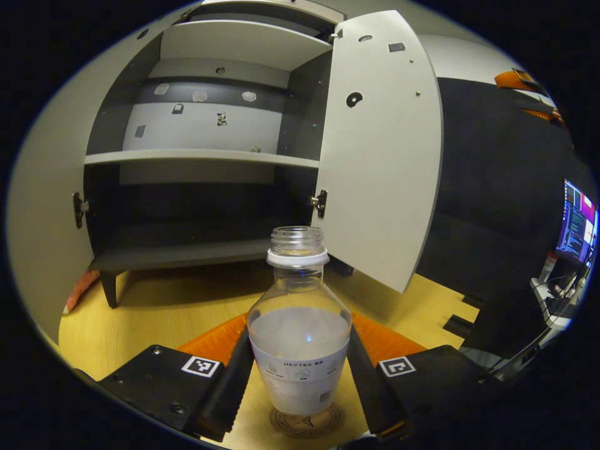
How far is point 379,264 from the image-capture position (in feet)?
0.890

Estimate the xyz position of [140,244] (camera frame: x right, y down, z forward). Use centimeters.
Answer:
(-30.4, 4.0, 29.0)

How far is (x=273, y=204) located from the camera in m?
0.578

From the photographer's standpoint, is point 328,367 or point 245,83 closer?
point 328,367

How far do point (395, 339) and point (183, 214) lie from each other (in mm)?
545

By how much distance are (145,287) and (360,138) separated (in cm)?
54.5

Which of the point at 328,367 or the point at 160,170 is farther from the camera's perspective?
the point at 160,170

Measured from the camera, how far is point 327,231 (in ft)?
1.211

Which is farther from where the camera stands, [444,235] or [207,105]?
[444,235]

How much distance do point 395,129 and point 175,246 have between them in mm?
423

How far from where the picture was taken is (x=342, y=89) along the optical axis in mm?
322

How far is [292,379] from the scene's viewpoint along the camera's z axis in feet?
0.278

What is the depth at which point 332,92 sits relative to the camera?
0.349 meters

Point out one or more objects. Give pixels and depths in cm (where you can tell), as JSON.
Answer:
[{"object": "bench", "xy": [163, 312], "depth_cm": 27.3}, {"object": "cabinet", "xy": [194, 156], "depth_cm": 25.8}, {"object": "bottle", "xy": [299, 331], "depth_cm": 9.0}, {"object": "round coaster", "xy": [305, 422]}]

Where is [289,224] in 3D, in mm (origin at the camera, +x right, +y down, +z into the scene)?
(-26, -3, 505)

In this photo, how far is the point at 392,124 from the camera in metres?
0.243

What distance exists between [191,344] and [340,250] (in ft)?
0.957

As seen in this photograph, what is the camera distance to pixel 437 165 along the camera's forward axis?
19.3cm
